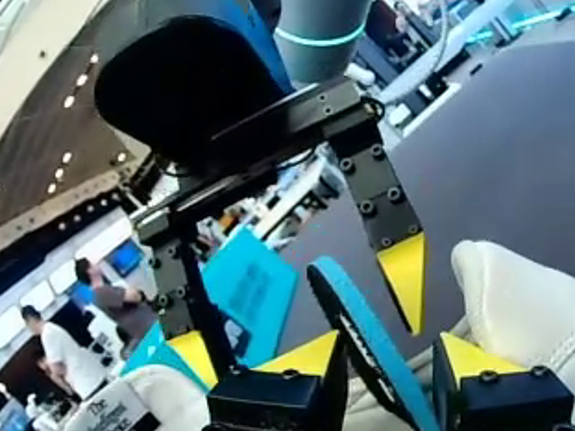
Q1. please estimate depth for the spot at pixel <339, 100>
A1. 15.8 centimeters.

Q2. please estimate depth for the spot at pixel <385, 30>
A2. 472.6 centimeters.

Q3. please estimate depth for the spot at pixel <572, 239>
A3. 21.6 centimeters.

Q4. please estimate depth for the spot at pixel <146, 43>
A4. 12.0 centimeters.

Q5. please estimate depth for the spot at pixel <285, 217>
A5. 212.5 centimeters.

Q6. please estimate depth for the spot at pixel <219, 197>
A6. 18.2 centimeters.

